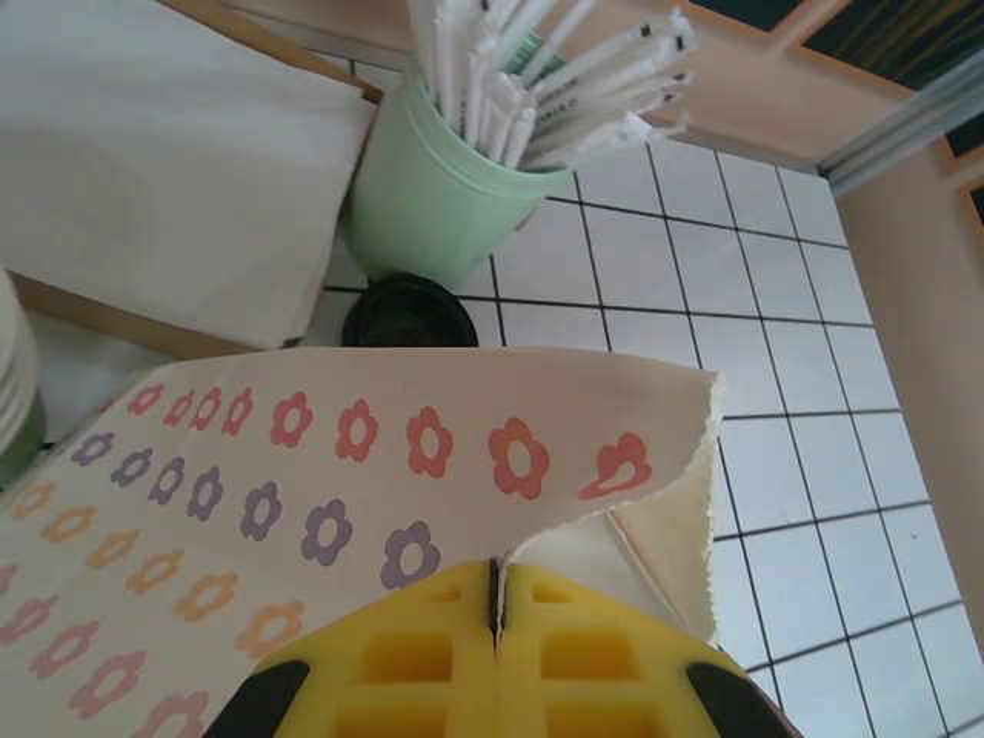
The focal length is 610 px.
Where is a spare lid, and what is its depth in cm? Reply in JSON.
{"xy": [406, 314], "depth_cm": 40.8}
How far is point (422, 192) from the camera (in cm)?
33.6
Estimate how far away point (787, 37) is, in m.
0.570
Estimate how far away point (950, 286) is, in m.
0.683
